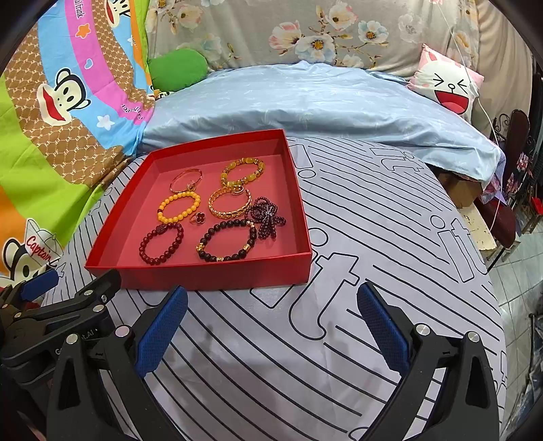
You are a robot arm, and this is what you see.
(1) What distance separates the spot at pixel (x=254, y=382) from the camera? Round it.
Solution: 14 centimetres.
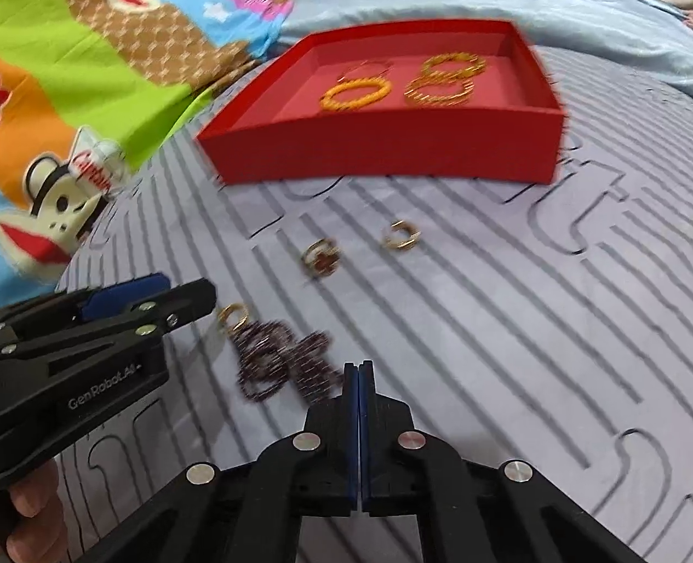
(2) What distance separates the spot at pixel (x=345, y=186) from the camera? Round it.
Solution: 21 centimetres.
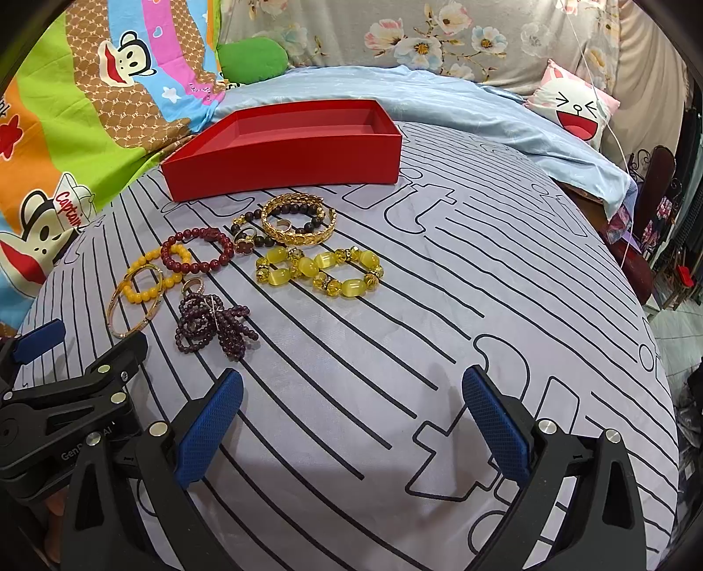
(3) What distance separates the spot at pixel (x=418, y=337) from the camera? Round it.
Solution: 14 centimetres.
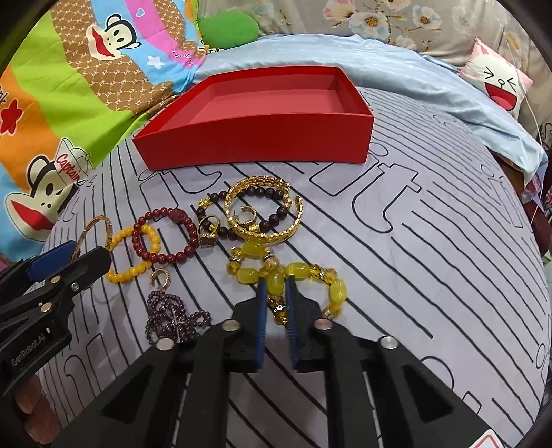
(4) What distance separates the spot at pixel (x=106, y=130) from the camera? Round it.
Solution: 29 centimetres.
